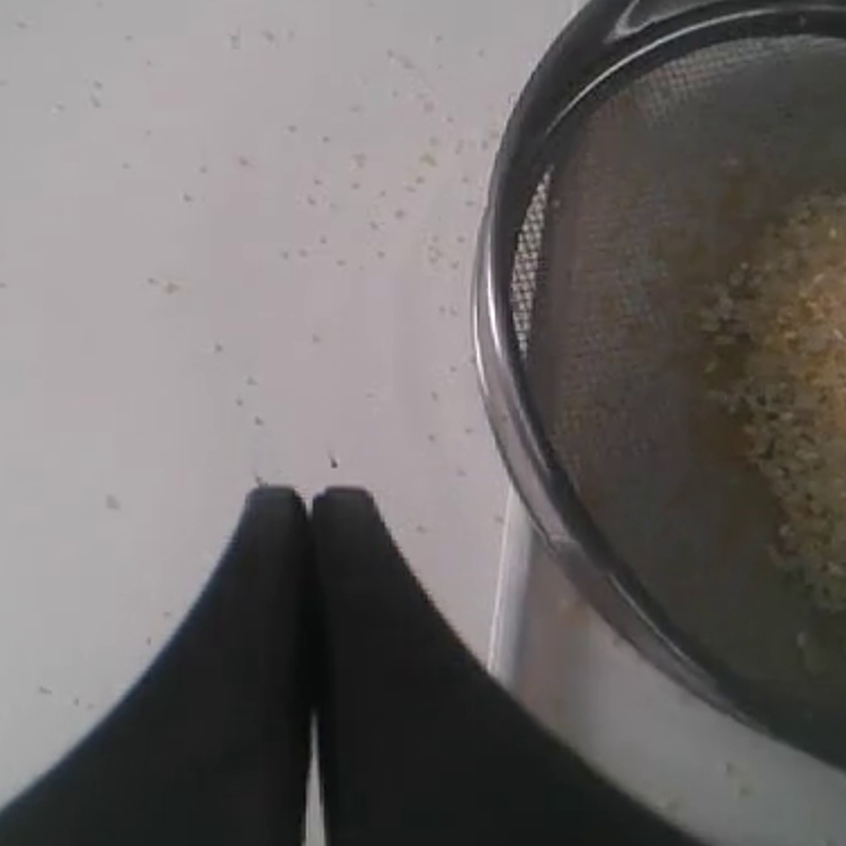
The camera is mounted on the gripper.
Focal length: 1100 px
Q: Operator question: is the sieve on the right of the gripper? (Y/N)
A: Y
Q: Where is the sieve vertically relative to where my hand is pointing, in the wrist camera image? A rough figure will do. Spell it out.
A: Up by two centimetres
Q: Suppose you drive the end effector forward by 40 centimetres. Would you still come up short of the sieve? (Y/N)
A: N
